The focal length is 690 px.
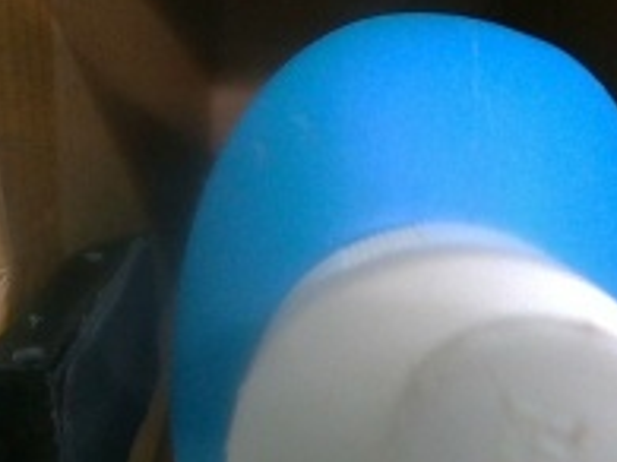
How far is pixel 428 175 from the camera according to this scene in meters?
0.073

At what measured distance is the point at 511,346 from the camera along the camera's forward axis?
5.7 cm

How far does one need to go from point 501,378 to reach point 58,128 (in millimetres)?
71

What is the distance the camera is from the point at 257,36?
228 mm

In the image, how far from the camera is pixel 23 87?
3.41 inches

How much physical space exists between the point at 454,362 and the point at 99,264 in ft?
0.160

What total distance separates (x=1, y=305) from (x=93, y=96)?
4.8 cm

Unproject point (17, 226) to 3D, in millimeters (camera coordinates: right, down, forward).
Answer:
(-32, -1, 75)

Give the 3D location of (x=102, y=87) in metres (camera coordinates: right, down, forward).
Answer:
(-0.033, -0.023, 0.111)

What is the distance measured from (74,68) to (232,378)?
2.26 inches

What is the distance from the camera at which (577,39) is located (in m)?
0.139

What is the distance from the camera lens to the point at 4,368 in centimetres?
6.4

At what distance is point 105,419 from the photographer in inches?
3.00

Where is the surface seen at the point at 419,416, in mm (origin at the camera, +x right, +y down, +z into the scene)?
(9, 15, 57)

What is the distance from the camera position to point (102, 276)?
0.083 m

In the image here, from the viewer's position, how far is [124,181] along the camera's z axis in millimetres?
118
